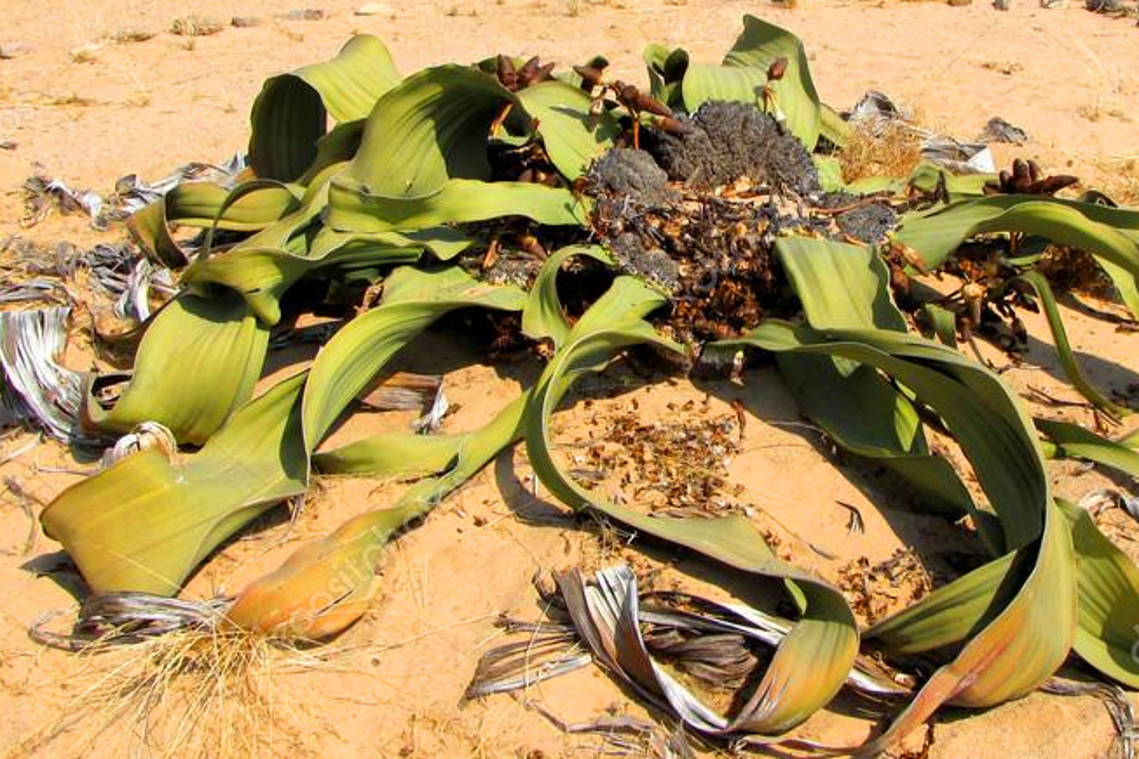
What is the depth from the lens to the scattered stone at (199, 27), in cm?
495.7
